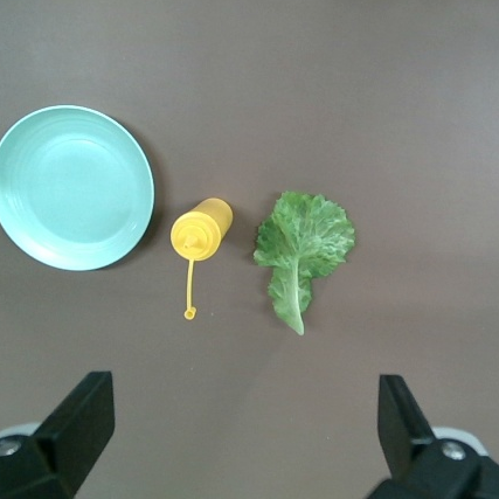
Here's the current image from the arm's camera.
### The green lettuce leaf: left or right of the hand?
right

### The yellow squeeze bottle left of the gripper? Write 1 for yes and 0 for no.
1

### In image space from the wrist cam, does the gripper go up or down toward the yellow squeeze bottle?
up

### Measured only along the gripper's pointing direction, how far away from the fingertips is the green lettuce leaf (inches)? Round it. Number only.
16

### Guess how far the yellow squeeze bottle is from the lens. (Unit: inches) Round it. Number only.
17

